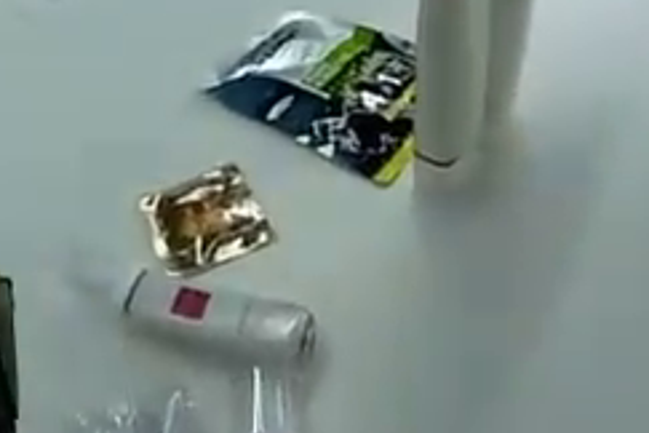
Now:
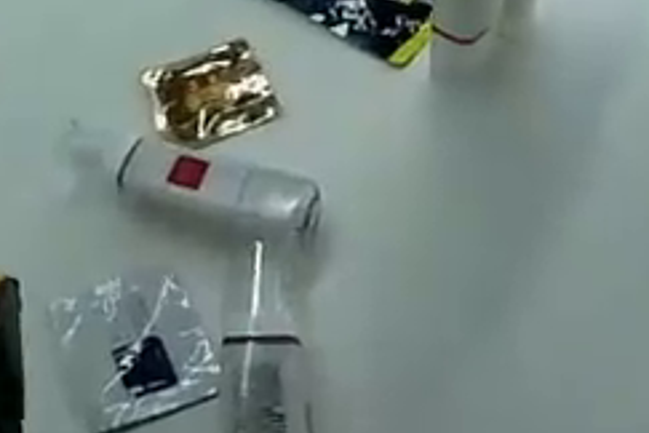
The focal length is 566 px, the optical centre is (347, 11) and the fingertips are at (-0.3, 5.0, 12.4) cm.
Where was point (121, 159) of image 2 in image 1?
[126, 290]
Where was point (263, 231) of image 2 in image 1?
[262, 355]
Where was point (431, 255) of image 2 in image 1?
[421, 365]
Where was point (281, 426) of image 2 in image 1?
out of view
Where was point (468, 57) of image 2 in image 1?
[449, 175]
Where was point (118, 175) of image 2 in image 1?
[125, 304]
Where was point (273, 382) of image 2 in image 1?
out of view
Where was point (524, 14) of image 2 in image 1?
[505, 115]
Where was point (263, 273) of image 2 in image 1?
[263, 394]
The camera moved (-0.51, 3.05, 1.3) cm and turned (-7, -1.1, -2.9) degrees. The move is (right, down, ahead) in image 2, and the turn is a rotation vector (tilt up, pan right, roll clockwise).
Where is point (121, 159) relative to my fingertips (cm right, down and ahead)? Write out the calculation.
Same point in image 1: (126, 290)
Lens distortion: too large to triangulate
Estimated depth ≈ 22.5 cm
Right of the camera ≈ -9.8 cm
Down from the camera ≈ 6.4 cm
Offset = (right, down, depth) − fingertips = (-9.8, 6.4, 22.5) − (-0.3, 5.0, 12.4) = (-9.5, 1.4, 10.1) cm
Between the fingers? no
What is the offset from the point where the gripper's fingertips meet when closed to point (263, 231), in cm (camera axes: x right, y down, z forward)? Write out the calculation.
Same point in image 1: (262, 355)
Lens distortion: too large to triangulate
Estimated depth ≈ 21.1 cm
Right of the camera ≈ -3.4 cm
Down from the camera ≈ 8.7 cm
Offset = (right, down, depth) − fingertips = (-3.4, 8.7, 21.1) − (-0.3, 5.0, 12.4) = (-3.1, 3.7, 8.7) cm
Between the fingers? no
